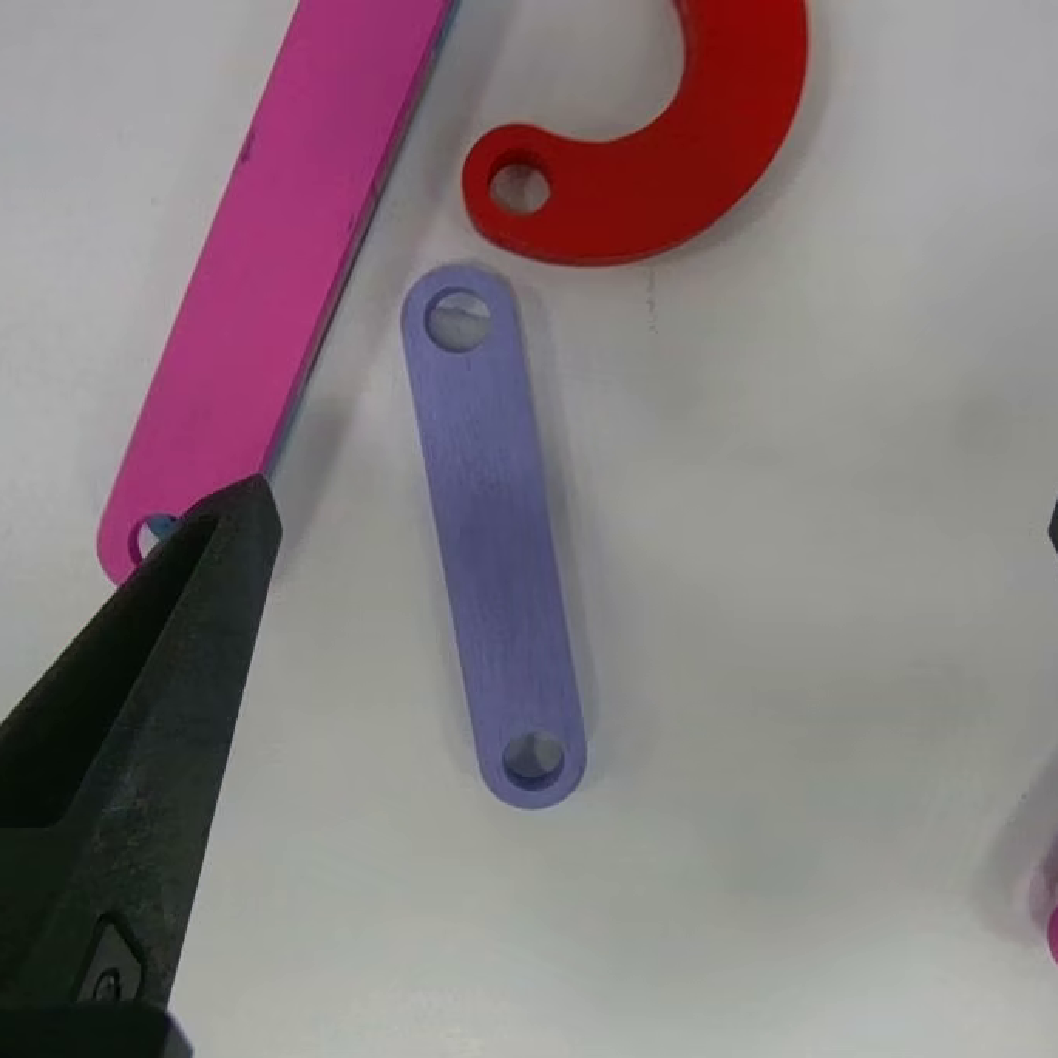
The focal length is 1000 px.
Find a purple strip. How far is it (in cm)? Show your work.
Location: (495, 535)
Endpoints: (449, 264), (543, 808)
Span in pixels = √((543 − 449)² + (808 − 264)²) = 552 px
Physical span ≈ 8.8 cm
Distance = focal length × physical span ÷ span in pixels = 1000 × 8.8 ÷ 552 = 15.9 cm
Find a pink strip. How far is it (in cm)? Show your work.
Location: (278, 263)
Endpoints: (199, 258), (335, 311)
Span in pixels = √((335 − 199)² + (311 − 258)²) = 146 px
Physical span ≈ 2.1 cm
Distance = focal length × physical span ÷ span in pixels = 1000 × 2.1 ÷ 146 = 14.4 cm
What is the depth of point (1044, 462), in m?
0.171
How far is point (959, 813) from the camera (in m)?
0.175
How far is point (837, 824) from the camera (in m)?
0.174
